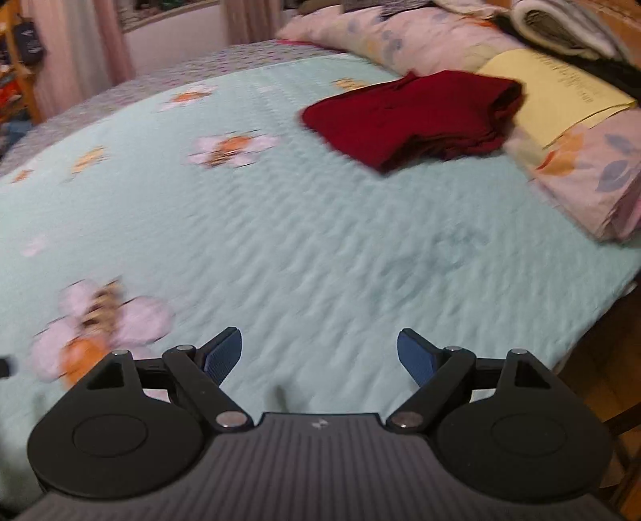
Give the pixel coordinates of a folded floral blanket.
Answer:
(592, 176)

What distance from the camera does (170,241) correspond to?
0.265 metres

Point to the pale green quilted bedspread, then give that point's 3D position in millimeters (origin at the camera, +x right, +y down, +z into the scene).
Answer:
(320, 240), at (0, -18, 253)

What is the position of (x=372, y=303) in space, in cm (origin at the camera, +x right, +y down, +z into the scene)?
(3.7, 3.0, 21.0)

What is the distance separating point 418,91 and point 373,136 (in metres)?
0.173

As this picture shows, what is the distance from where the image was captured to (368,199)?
287mm

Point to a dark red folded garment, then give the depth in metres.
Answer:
(412, 116), 0.364 metres

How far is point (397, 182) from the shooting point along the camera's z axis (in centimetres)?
30.3

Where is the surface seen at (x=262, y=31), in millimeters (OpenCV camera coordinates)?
(-452, -1799, 1815)

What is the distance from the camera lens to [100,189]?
0.361m

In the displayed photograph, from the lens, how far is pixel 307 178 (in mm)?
318

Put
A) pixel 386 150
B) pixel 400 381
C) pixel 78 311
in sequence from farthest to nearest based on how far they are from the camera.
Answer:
pixel 386 150
pixel 78 311
pixel 400 381

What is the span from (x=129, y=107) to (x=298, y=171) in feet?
2.559

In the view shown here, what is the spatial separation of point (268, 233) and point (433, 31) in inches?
22.81

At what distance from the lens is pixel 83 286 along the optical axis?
0.233 m

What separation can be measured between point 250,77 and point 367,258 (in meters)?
0.719

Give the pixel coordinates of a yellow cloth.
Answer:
[557, 92]

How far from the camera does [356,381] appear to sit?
6.84 inches

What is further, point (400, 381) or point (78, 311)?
point (78, 311)

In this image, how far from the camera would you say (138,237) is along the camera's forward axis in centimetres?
27.4

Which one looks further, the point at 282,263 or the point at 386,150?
the point at 386,150
